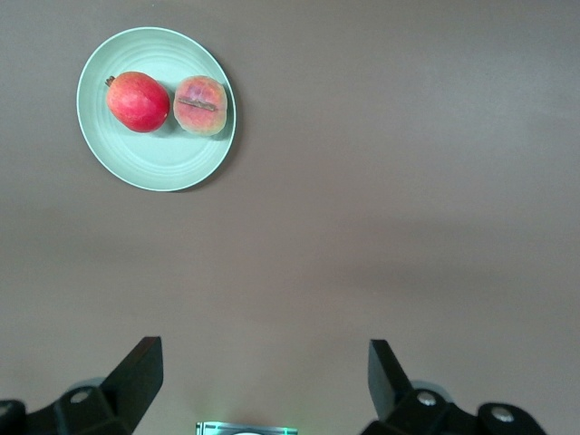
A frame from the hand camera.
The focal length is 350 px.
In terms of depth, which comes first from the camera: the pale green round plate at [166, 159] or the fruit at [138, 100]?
The fruit.
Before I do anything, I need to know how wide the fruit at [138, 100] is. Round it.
8 cm.
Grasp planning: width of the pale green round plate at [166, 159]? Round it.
23 cm.
